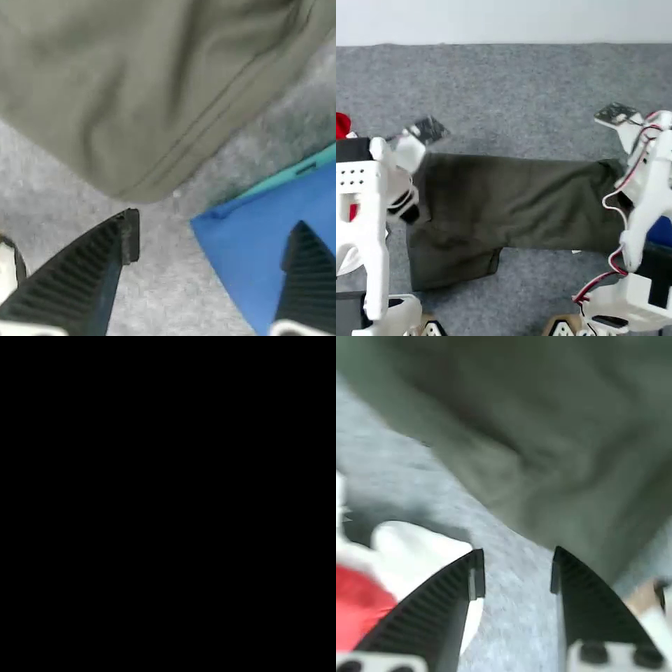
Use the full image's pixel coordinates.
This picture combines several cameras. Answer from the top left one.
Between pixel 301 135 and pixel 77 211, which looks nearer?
pixel 301 135

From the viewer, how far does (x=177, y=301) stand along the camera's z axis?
26.2 cm

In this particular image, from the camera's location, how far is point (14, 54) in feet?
0.598

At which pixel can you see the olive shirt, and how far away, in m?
(102, 70), 0.183 m

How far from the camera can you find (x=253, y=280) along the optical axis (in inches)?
7.57

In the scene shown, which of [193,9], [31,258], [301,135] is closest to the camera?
[193,9]

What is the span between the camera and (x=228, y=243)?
0.613 ft

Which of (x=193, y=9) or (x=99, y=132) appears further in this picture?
(x=99, y=132)

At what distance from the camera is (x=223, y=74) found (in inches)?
7.05

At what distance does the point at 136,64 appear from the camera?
0.590 feet

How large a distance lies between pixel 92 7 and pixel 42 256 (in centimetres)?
17.0

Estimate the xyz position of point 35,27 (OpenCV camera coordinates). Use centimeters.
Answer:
(-6.7, -7.1, 17.5)

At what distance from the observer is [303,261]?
0.333ft

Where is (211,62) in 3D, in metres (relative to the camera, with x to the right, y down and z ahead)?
(0.022, -0.054, 0.177)

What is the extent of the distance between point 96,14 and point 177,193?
0.110 m

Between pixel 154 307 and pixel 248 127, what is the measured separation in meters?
0.159

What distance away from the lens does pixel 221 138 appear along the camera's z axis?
0.196 meters

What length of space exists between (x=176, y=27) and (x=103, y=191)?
10.7cm
